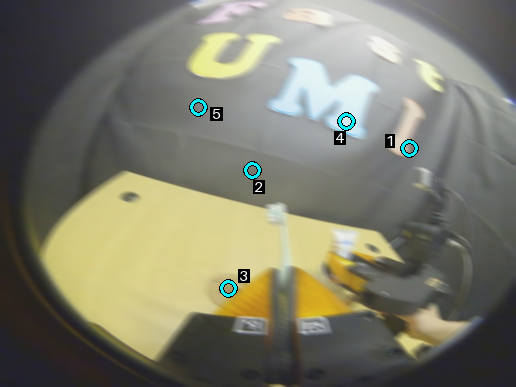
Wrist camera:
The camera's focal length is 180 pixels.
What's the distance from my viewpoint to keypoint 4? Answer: 24 in
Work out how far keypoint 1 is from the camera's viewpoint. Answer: 23 in
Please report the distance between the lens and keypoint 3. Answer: 11 in
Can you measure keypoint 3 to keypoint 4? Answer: 31 in
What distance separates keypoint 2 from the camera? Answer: 29 in
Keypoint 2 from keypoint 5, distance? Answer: 16 in
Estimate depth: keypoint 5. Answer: 24 in
